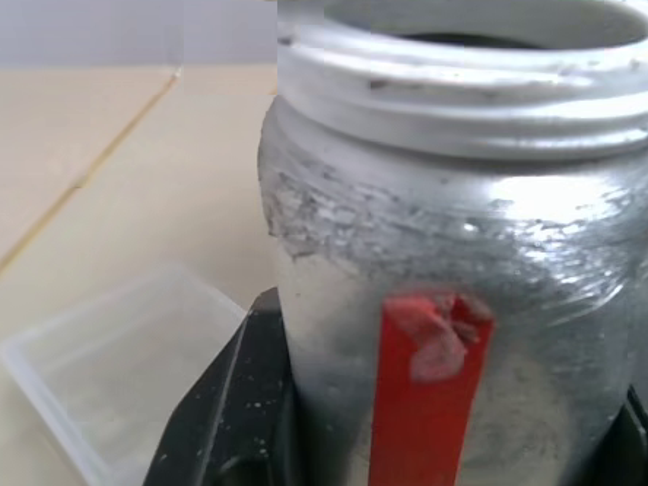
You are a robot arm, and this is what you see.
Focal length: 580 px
depth at the spot at pixel (504, 470): 6.1 centimeters
the red strip at pixel (419, 435) depth value: 5.9 centimeters
closer: the spot at pixel (288, 375) or the spot at pixel (22, 256): the spot at pixel (288, 375)
distance from camera to the spot at pixel (304, 343): 6.2 centimeters
measured depth of the spot at pixel (635, 355): 5.9 centimeters
lens-to-spot at pixel (539, 15) distance: 6.6 centimeters
